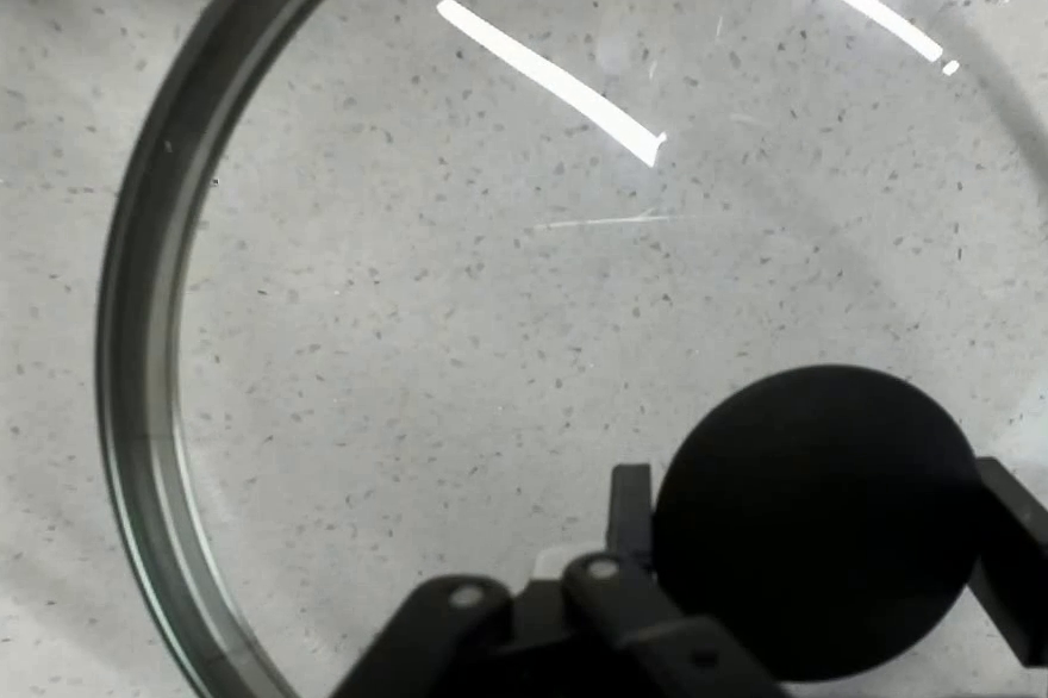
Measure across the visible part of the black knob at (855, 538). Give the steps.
Physical span ~ 5.5 cm
Opposite edges: (696, 424), (951, 607)
Span in the image = sqrt((951 - 696)**2 + (607 - 424)**2) = 314 px
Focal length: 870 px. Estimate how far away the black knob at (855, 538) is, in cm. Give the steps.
Depth = focal length * physical span / span in the image = 870 * 5.5 / 314 = 15.2 cm
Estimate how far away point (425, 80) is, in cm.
24.7
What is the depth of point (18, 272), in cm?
25.9
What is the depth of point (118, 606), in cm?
30.2
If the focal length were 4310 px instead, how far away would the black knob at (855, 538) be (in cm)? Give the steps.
Depth = focal length * physical span / span in the image = 4310 * 5.5 / 314 = 75.5 cm
